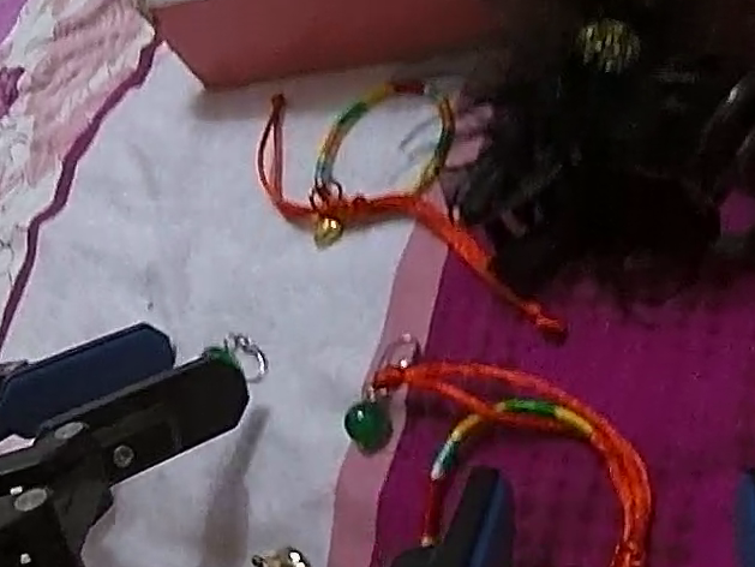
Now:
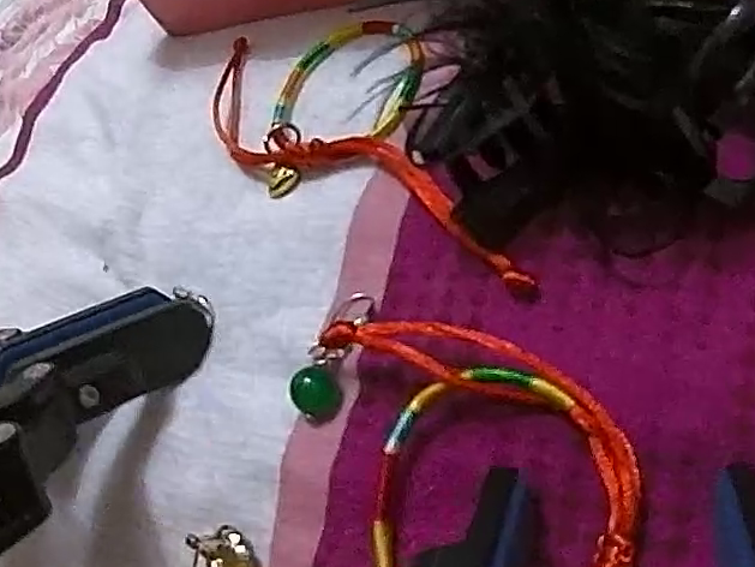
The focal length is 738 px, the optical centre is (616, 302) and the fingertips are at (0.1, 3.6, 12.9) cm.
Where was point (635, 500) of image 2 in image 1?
[646, 512]
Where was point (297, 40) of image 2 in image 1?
[333, 98]
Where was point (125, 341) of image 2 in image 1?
[158, 399]
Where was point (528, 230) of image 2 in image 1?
[556, 280]
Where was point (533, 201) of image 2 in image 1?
[559, 255]
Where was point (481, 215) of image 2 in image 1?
[515, 269]
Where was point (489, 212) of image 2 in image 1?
[521, 266]
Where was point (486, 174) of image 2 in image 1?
[518, 231]
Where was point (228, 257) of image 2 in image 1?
[276, 301]
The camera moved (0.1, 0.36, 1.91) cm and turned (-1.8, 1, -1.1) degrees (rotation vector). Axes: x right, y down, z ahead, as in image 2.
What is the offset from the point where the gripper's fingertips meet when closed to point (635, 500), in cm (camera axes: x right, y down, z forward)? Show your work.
Match in image 1: (646, 512)
Lens distortion: too large to triangulate
Depth ≈ 11.1 cm
Right of the camera = (x - centre x) · depth / focal length = (635 - 616) · 11.1 / 738 = 0.3 cm
Down from the camera = (y - centre y) · depth / focal length = (500 - 302) · 11.1 / 738 = 3.0 cm
Offset = (right, down, depth) - fingertips = (0.3, 3.0, 11.1) - (0.1, 3.6, 12.9) = (0.2, -0.6, -1.8) cm
Would closing now pinch that exact spot? maybe
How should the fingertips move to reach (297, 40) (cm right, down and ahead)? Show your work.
Match in image 1: (333, 98)
Lens distortion: too large to triangulate
Depth ≈ 18.7 cm
Right of the camera ≈ -9.1 cm
Down from the camera ≈ -7.5 cm
Offset = (right, down, depth) - fingertips = (-9.1, -7.5, 18.7) - (0.1, 3.6, 12.9) = (-9.2, -11.1, 5.8) cm
Would closing now pinch that exact spot? no
